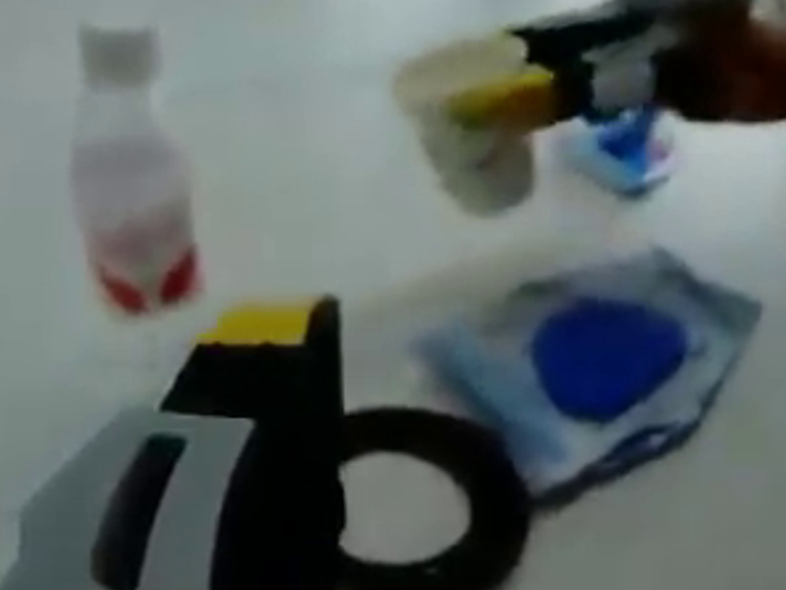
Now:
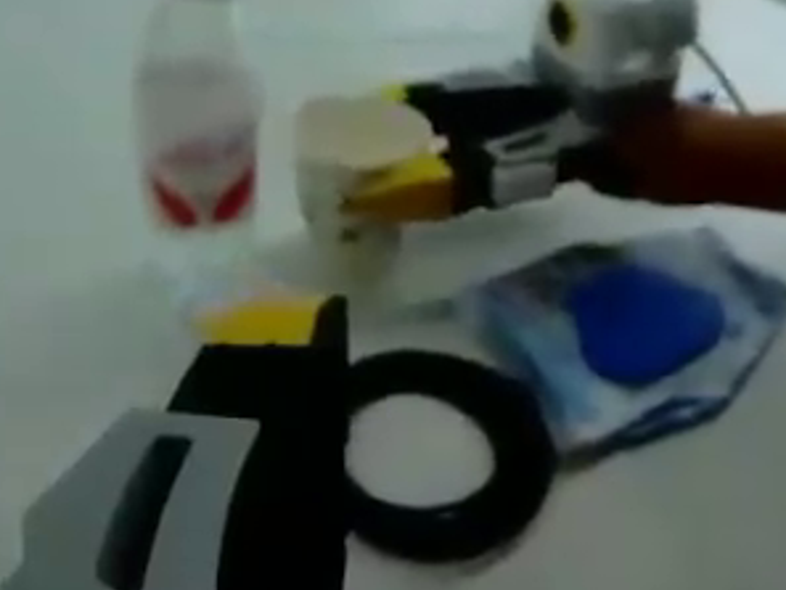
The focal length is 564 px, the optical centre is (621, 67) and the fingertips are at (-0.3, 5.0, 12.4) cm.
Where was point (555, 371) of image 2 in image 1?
[522, 414]
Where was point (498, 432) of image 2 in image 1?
[471, 482]
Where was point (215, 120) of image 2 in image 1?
[148, 207]
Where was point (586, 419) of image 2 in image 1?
[556, 459]
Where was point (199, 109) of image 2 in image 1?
[132, 197]
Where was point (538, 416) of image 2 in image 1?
[509, 462]
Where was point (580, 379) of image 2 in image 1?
[547, 419]
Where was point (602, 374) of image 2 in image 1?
[568, 411]
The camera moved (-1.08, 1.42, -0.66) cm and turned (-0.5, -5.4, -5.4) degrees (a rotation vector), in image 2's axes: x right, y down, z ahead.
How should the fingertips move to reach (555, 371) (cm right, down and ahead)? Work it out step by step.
Same point in image 1: (522, 414)
Lens distortion: too large to triangulate
Depth by eye ≈ 24.5 cm
Right of the camera ≈ -3.2 cm
Down from the camera ≈ 14.9 cm
From the fingertips = (right, down, depth) - fingertips = (-3.2, 14.9, 24.5) - (-0.3, 5.0, 12.4) = (-2.9, 9.9, 12.1) cm
Would the fingertips close on that exact spot? no
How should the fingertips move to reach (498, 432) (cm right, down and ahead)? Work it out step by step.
Same point in image 1: (471, 482)
Lens distortion: too large to triangulate
Depth by eye ≈ 20.8 cm
Right of the camera ≈ -5.5 cm
Down from the camera ≈ 16.3 cm
From the fingertips = (right, down, depth) - fingertips = (-5.5, 16.3, 20.8) - (-0.3, 5.0, 12.4) = (-5.2, 11.3, 8.4) cm
Would the fingertips close on that exact spot? no
